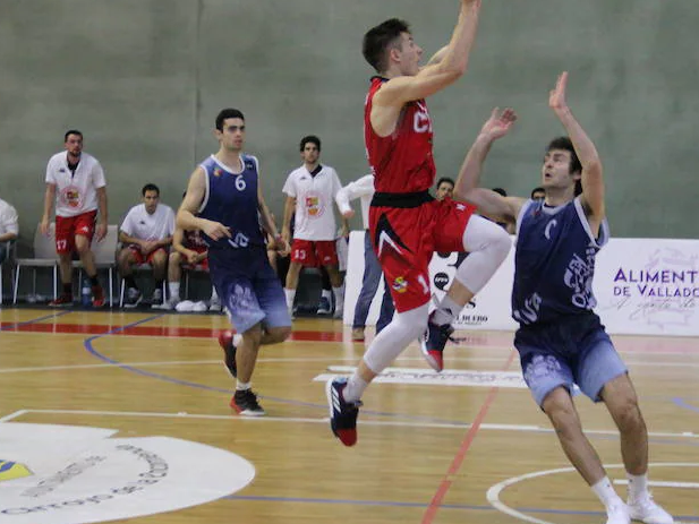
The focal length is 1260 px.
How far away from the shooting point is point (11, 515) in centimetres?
578

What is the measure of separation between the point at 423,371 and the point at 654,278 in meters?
4.47

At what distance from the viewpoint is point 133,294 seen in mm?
16942

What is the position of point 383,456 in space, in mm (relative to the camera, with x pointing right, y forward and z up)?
(202, 7448, -1158)

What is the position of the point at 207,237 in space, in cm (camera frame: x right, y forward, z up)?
(-93, 830, 16)

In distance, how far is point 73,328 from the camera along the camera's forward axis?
14.3 m

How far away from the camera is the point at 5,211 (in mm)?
17258

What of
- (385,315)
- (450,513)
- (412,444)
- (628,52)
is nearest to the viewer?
(450,513)

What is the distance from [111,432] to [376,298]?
7.24 meters

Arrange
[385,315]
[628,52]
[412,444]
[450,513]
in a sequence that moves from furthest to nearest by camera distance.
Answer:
[628,52] → [385,315] → [412,444] → [450,513]

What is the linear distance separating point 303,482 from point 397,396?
10.1 ft

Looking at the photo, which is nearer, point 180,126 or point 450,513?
point 450,513

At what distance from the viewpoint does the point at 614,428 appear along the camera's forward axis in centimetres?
841

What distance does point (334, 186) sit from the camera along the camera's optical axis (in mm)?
15623

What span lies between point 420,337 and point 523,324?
99cm

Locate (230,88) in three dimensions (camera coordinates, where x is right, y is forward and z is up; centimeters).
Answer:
(-167, 1769, 244)

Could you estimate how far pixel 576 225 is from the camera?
19.0 feet

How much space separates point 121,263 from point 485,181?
504cm

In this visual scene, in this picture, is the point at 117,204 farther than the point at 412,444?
Yes

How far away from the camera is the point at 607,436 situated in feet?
26.7

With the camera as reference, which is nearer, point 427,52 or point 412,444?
point 412,444

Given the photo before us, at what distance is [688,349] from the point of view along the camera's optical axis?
13165 mm

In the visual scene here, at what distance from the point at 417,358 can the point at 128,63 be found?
7963 mm
